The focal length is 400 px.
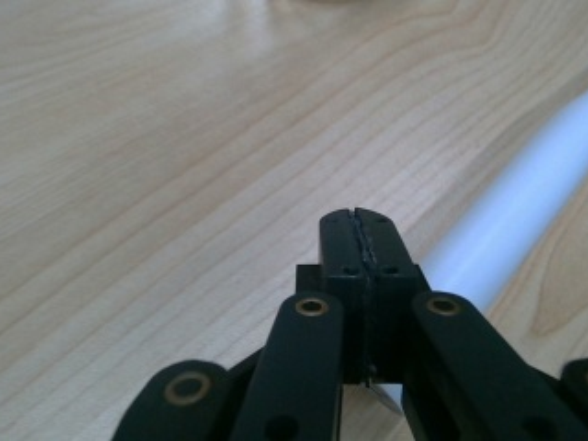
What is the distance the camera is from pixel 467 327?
6.5 centimetres

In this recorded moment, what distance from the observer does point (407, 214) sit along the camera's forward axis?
0.501 feet

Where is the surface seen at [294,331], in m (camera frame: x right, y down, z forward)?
(0.000, 0.018, 0.066)

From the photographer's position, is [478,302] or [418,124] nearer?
[478,302]

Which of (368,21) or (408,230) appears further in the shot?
(368,21)

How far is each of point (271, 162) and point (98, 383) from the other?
98 mm

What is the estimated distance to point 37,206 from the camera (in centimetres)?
15.5

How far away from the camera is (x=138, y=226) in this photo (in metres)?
0.151

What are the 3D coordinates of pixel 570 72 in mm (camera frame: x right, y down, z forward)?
(132, -70, 183)

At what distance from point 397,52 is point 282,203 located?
9.6 centimetres

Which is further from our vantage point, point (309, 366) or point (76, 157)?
point (76, 157)

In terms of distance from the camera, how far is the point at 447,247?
0.137 metres

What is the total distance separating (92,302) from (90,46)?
12.2 cm

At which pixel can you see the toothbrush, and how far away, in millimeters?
[544,184], 150 millimeters

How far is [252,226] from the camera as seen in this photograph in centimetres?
15.1

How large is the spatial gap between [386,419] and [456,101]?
0.443 feet

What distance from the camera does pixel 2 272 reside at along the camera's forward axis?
144 millimetres

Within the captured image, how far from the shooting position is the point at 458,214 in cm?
15.3
